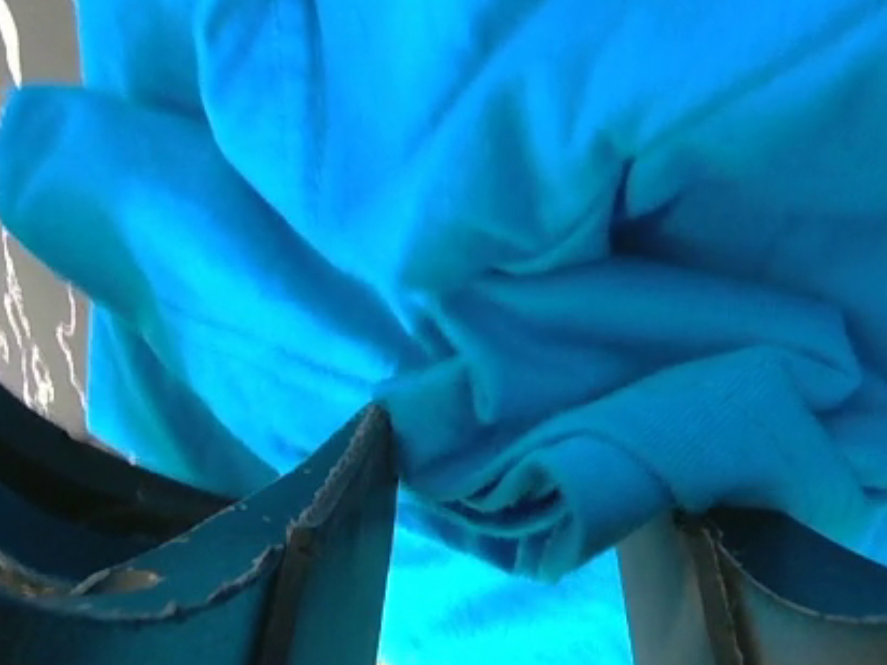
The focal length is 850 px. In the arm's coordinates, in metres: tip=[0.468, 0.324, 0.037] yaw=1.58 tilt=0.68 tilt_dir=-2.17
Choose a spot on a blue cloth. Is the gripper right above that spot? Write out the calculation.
Blue cloth: at (705, 145)
Going straight down, the gripper lands at: (500, 420)
Gap right in the image ≈ 0.032 m
Gap up in the image ≈ 0.055 m
Image right, in the arm's axes = (cos(yaw), sin(yaw)) = (cos(1.58), sin(1.58)) = (-0.009, 1.000)
Image up, in the arm's axes = (-sin(yaw), cos(yaw)) = (-1.000, -0.009)
Move = gap right × image right + gap up × image up = 0.032 × (-0.009, 1.000) + 0.055 × (-1.000, -0.009) = (-0.055, 0.032) m
New position = tip + move = (0.468, 0.324) + (-0.055, 0.032) = (0.413, 0.356) m
Distance to move = √((-0.055)² + 0.032²) = 0.064 m
Lined up (within 0.02 m)? 0.064 ≥ 0.02, so no
